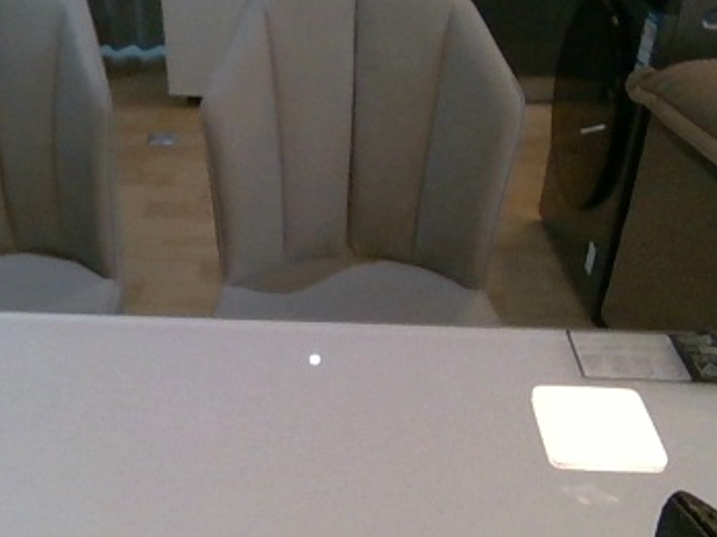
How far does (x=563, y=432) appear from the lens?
67.2 centimetres

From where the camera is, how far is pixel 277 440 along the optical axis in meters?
0.643

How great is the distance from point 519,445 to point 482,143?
1.898 feet

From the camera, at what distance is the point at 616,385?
733mm

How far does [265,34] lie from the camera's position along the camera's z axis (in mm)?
1130

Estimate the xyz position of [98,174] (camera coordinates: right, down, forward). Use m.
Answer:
(-0.374, -0.136, 1.158)

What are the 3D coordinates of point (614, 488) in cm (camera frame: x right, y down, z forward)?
(18.7, 16.3, 62.2)

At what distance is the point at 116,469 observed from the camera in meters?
0.600

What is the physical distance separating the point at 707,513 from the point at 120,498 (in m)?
0.539

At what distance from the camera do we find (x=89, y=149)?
1146 mm

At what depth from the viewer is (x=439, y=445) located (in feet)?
2.132

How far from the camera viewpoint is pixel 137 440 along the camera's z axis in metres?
0.632

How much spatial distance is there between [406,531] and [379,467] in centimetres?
6.7

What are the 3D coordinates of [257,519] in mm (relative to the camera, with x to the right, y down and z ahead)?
(-71, 177, 566)

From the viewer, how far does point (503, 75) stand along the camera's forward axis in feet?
3.723
